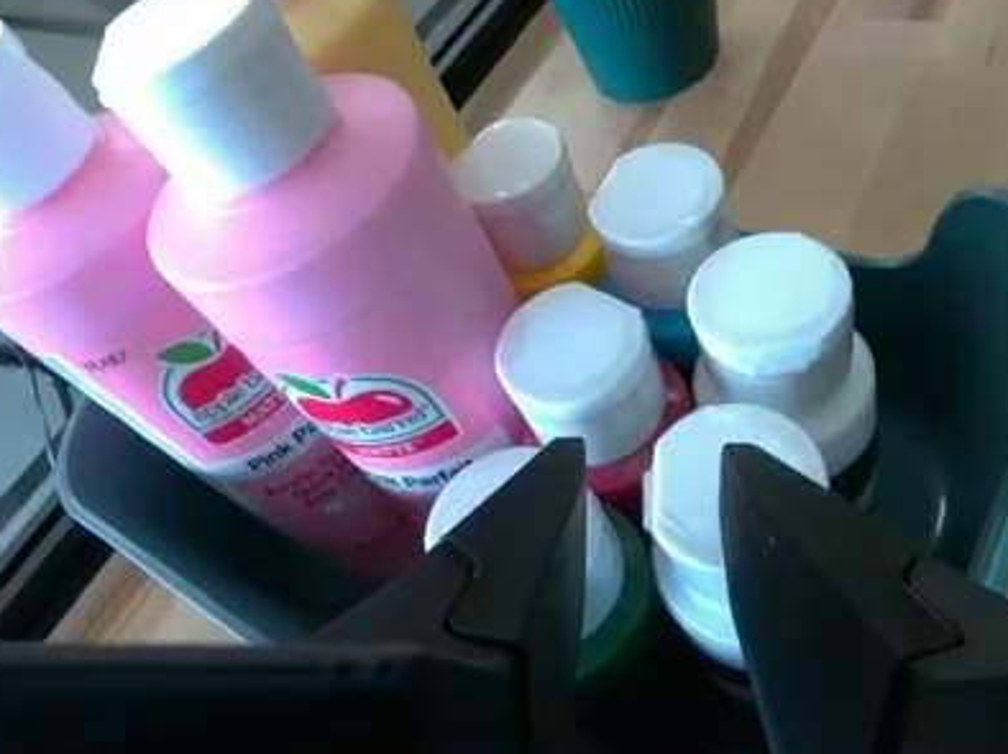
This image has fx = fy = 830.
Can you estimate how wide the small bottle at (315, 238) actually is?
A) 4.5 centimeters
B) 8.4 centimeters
A) 4.5 centimeters
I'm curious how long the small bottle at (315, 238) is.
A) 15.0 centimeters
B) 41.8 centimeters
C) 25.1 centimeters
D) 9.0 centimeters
D) 9.0 centimeters
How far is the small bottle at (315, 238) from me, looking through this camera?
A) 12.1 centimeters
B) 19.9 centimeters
A) 12.1 centimeters
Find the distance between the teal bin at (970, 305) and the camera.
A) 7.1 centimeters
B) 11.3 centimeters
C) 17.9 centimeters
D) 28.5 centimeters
C) 17.9 centimeters
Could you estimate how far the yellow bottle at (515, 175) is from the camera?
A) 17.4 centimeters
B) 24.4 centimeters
A) 17.4 centimeters
